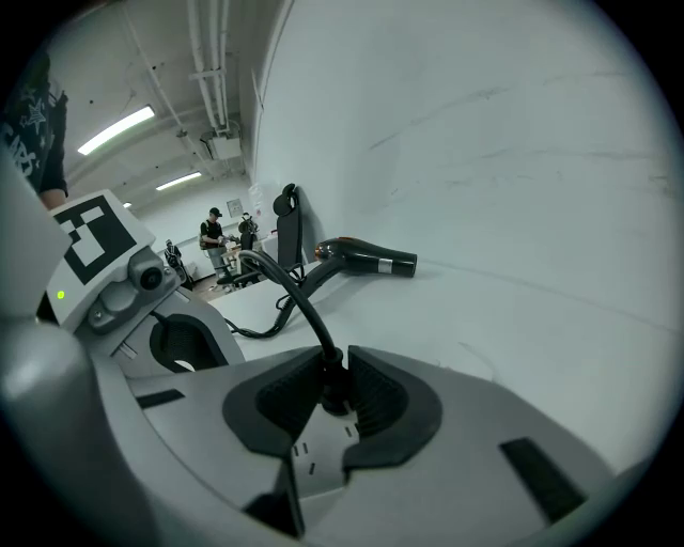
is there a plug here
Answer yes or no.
Yes
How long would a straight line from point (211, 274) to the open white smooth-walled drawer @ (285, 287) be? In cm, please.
No open white smooth-walled drawer in this image
